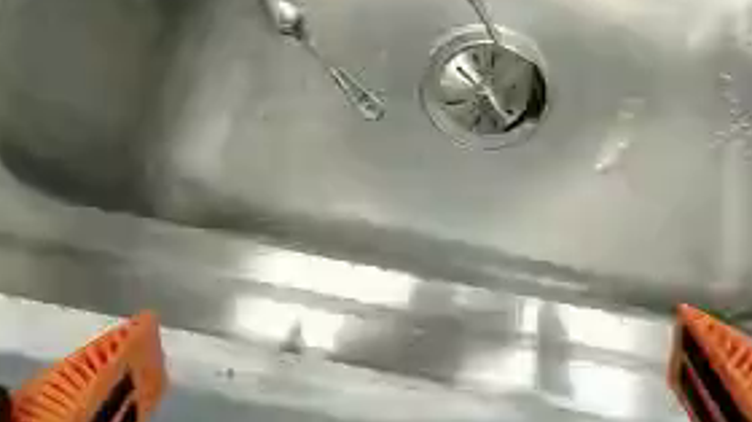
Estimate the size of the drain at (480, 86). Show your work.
Physical span ≈ 10.5 cm
Endpoints: (423, 86), (546, 86)
Span in pixels = 546 - 423 = 123 px
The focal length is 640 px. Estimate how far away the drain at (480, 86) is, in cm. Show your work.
Depth = focal length × physical span / span in pixels = 640 × 10.5 / 123 = 54.6 cm
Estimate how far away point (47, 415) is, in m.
0.133
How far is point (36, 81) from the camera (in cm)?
36.8
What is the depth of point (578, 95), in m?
0.542
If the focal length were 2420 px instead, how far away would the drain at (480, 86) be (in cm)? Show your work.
Depth = focal length × physical span / span in pixels = 2420 × 10.5 / 123 = 206.6 cm
